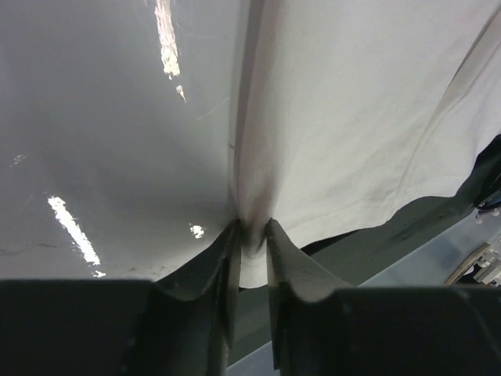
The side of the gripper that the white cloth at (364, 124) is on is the right.
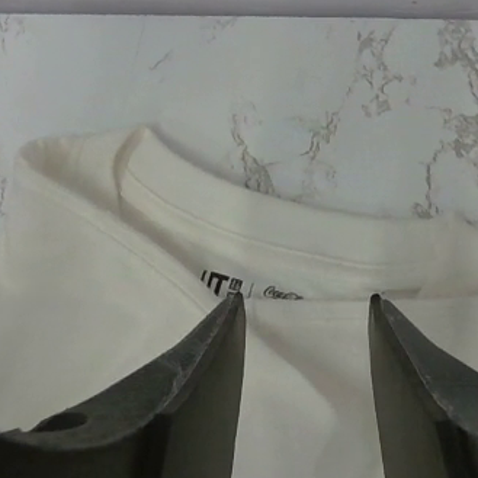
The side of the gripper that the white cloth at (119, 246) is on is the left.
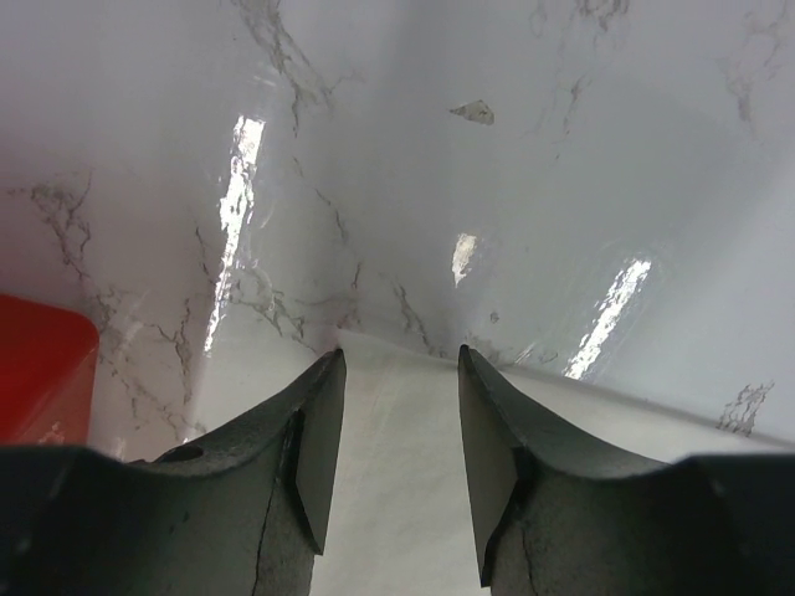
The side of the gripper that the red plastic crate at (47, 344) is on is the left.
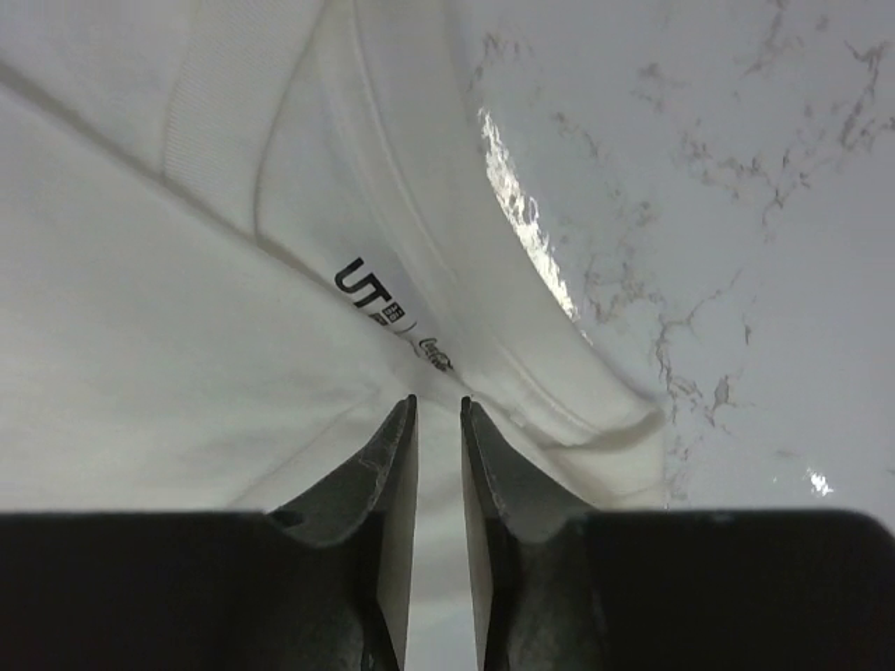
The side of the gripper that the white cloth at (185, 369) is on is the left.
